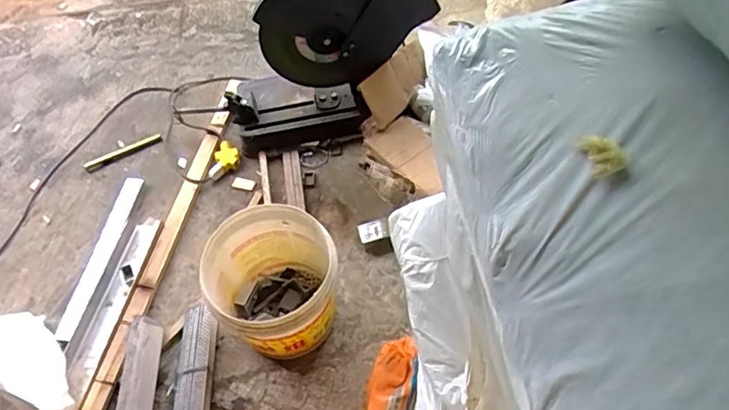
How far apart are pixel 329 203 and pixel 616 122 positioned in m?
1.06

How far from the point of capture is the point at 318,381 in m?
1.26

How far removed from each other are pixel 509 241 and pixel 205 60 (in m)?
1.75

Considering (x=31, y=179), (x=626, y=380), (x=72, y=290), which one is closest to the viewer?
(x=626, y=380)

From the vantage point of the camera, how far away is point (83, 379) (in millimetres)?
1314

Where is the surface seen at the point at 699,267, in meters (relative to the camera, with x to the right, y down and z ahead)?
(0.326, 0.061, 0.525)

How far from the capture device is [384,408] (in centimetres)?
112.2

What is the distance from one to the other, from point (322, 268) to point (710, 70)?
949 millimetres

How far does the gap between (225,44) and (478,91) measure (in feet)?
5.45

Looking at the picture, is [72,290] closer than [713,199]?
No

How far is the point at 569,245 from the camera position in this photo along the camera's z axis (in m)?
0.55

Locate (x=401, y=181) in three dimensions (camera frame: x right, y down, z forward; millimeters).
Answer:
(90, -56, 1320)

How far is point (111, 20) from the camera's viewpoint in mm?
2305

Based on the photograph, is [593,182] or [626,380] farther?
[593,182]

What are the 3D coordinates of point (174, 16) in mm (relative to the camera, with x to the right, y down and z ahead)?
(-789, -784, 2240)

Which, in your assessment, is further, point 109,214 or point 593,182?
point 109,214

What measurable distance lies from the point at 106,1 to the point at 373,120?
5.356ft

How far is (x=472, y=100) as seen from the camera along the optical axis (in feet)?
2.02

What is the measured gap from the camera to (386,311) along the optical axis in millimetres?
1327

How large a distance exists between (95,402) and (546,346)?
3.750ft

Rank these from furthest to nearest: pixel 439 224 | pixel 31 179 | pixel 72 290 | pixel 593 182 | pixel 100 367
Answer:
pixel 31 179
pixel 72 290
pixel 100 367
pixel 439 224
pixel 593 182

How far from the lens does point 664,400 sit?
1.642 ft

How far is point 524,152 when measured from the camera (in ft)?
1.94
